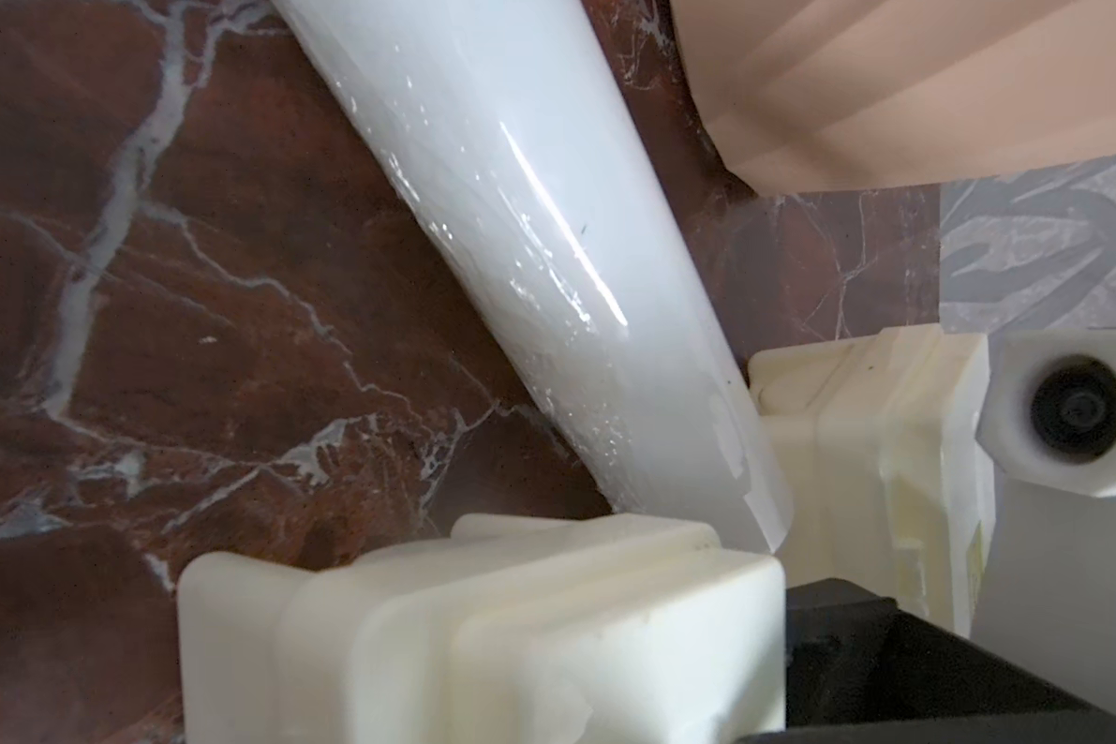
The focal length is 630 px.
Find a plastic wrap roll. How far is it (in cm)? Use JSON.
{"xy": [434, 13], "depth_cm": 11.7}
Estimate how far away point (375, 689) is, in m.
0.07
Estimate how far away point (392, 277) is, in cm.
16.7
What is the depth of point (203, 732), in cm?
11.8
